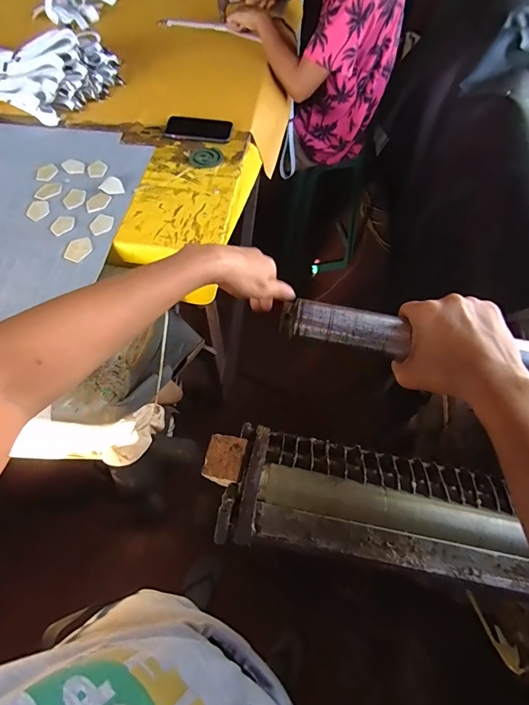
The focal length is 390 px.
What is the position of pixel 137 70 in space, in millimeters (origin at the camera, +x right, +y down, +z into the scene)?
(-353, -784, 1076)

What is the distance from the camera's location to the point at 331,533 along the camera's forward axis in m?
0.321

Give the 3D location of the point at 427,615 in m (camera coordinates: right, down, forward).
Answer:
(0.443, 0.714, 1.051)

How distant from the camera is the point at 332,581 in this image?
4.167 ft

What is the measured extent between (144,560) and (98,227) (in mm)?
1028

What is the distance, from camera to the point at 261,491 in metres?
0.326

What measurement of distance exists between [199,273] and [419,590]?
3.832 feet

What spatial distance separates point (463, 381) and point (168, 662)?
0.953 ft

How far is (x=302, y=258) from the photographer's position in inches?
68.70

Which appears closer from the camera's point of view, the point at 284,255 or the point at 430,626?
the point at 430,626

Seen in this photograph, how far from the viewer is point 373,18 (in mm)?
987

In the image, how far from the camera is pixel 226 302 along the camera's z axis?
118.0 cm

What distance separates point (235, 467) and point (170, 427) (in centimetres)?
49.6

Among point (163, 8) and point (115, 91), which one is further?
point (163, 8)

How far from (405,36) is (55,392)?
2372 millimetres

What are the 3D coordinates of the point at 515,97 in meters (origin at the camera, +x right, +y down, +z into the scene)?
(0.668, -0.679, 1.031)

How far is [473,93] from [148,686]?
1461 millimetres

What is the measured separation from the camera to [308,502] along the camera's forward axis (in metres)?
0.324

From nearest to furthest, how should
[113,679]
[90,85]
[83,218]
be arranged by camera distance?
1. [113,679]
2. [83,218]
3. [90,85]

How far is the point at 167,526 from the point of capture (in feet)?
4.108

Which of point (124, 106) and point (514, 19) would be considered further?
point (514, 19)

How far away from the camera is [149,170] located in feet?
2.709

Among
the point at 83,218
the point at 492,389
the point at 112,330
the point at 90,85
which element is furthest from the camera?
the point at 90,85
